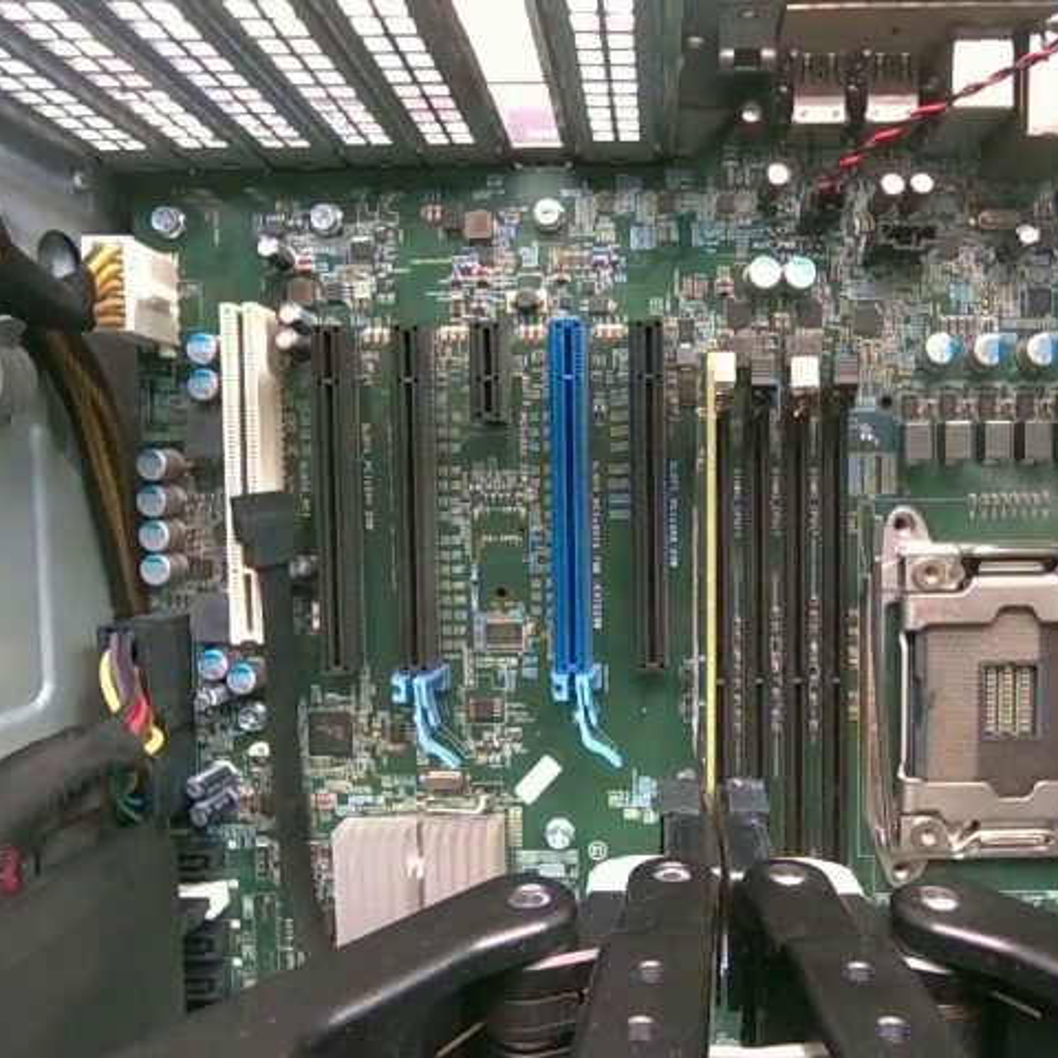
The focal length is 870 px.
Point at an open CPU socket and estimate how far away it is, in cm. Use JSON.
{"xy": [1015, 682], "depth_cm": 23.2}
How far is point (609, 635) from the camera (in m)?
0.234
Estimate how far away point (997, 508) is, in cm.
23.2
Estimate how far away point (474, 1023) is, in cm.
9.2
